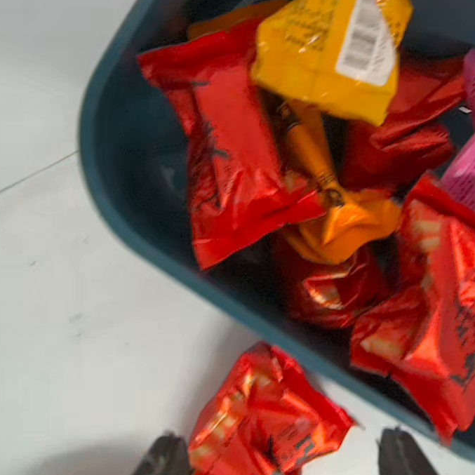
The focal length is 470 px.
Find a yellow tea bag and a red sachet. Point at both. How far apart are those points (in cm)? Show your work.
Yellow tea bag: at (329, 43), depth ≈ 17.0 cm
Red sachet: at (427, 338), depth ≈ 16.7 cm
Difference in the image plane ≈ 10.4 cm
Depth difference = 17.0 − 16.7 = 0.3 cm
Distance = √(difference in the image plane² + depth difference²) = √(10.4² + 0.3²) = 10.4 cm
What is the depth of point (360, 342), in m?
0.180
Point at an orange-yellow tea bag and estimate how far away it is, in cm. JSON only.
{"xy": [362, 215], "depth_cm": 18.9}
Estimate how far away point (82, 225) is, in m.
0.226
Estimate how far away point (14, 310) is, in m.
0.220
